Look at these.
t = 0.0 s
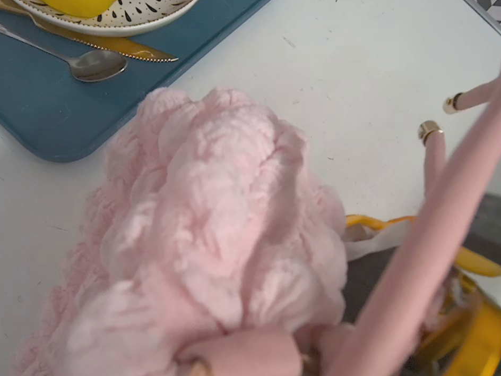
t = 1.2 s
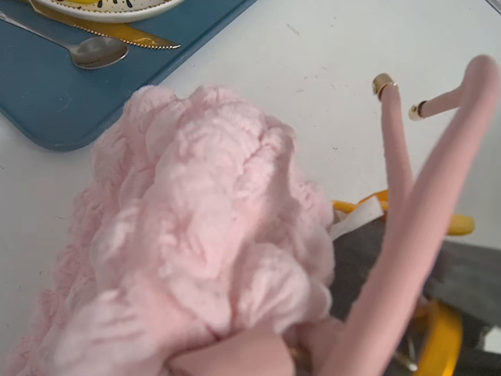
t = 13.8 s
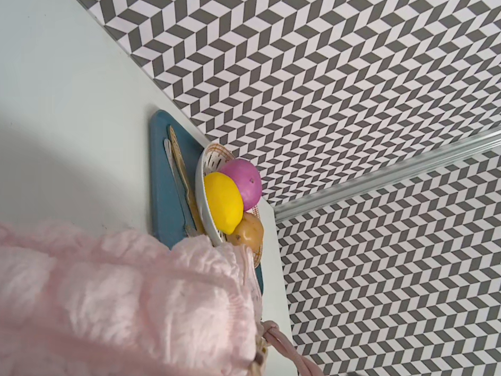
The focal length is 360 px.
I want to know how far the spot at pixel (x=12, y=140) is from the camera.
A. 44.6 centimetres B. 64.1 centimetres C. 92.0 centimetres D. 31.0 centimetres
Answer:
D
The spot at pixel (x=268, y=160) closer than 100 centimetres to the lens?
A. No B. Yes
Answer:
B
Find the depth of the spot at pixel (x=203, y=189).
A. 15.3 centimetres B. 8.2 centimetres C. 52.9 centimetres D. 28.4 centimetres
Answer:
C
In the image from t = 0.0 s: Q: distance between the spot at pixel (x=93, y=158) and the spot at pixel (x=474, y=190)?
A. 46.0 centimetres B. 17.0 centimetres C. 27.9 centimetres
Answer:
C
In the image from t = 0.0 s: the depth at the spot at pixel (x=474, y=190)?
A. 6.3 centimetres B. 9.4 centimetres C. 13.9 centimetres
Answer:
A
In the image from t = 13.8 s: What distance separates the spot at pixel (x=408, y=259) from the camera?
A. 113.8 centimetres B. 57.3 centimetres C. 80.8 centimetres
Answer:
C
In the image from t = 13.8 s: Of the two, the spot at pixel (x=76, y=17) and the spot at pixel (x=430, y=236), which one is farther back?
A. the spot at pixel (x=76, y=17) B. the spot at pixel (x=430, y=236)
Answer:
B
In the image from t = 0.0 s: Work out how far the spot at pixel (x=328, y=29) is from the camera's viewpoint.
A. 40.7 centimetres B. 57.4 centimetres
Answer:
A
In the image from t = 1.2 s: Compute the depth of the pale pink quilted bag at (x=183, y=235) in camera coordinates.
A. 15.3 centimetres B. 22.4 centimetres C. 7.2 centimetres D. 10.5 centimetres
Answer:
C
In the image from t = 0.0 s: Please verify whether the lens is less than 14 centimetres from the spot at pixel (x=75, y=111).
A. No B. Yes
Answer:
A
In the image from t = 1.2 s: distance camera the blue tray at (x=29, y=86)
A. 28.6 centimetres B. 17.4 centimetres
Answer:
A
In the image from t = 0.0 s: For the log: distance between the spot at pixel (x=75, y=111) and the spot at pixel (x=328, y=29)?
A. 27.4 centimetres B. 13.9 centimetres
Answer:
A
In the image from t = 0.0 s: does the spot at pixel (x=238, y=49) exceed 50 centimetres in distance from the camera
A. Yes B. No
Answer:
B
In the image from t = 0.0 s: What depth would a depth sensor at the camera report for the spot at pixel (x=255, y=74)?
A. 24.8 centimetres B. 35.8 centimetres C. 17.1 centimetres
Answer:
B
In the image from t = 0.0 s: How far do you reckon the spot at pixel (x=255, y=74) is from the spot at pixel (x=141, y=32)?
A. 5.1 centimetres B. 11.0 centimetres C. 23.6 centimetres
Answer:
B
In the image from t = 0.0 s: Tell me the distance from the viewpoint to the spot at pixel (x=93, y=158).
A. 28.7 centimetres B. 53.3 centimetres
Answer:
A
